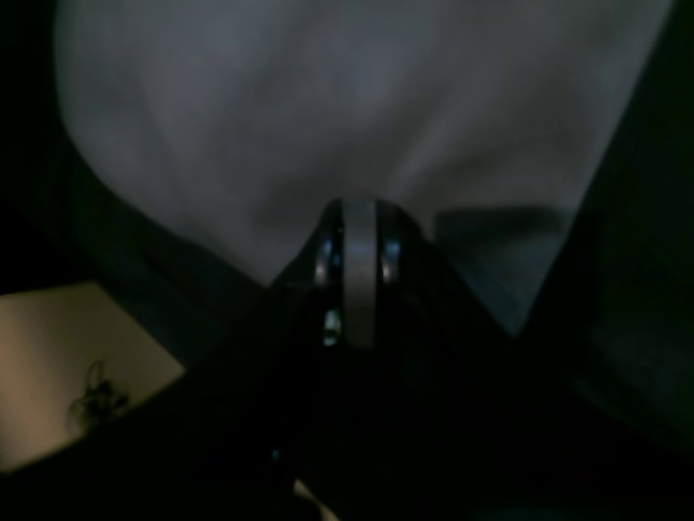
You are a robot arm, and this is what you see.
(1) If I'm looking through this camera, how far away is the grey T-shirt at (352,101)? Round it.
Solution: The grey T-shirt at (352,101) has a depth from the camera of 12 cm.
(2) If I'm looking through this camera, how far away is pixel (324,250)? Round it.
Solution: Pixel (324,250) has a depth from the camera of 9 cm.
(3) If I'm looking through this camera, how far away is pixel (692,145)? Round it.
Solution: Pixel (692,145) has a depth from the camera of 8 cm.
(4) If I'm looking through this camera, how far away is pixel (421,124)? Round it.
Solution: Pixel (421,124) has a depth from the camera of 11 cm.
